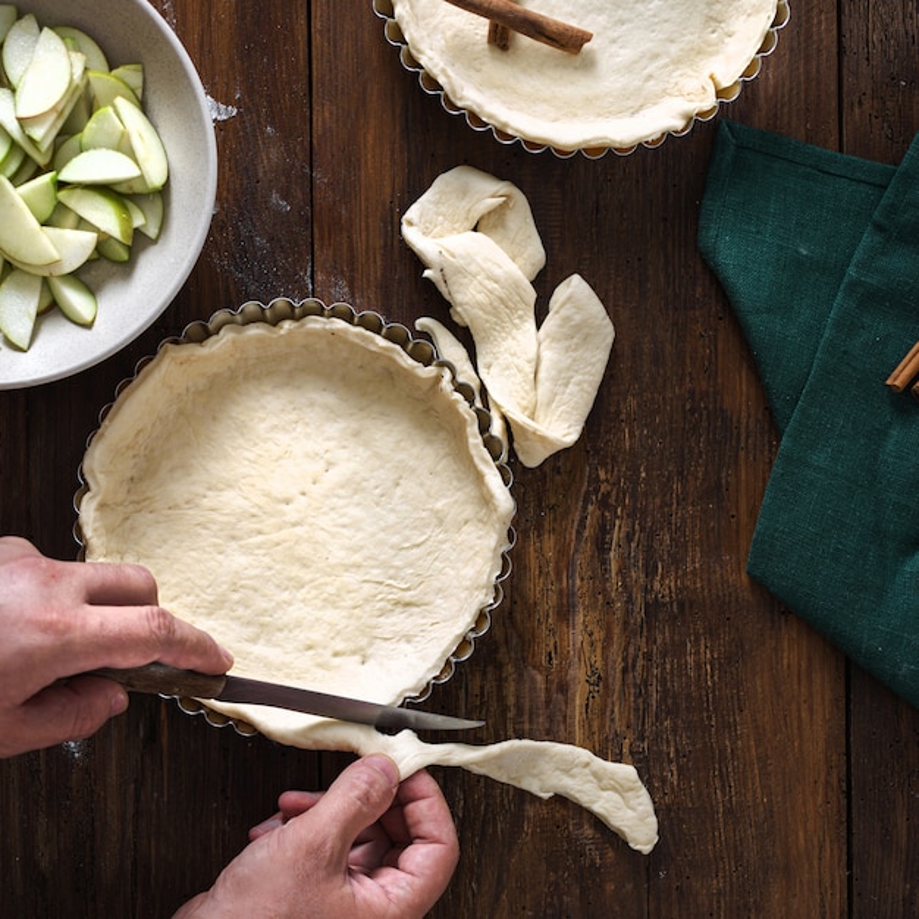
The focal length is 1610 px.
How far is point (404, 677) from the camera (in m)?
0.823
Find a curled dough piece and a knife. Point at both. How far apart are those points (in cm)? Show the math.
Curled dough piece: pixel (520, 771), depth: about 85.3 cm
Knife: pixel (276, 696), depth: about 78.7 cm
Offset in the image plane: about 13.2 cm
Depth offset = 85.3 - 78.7 = 6.6 cm
Distance = sqrt(offset in the image plane^2 + depth offset^2) = sqrt(13.2^2 + 6.6^2) = 14.8 cm
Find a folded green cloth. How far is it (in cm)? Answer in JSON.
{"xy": [827, 382], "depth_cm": 86.9}
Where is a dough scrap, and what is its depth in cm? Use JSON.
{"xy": [502, 307], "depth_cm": 85.9}
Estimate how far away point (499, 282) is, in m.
0.855
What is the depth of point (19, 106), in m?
0.795
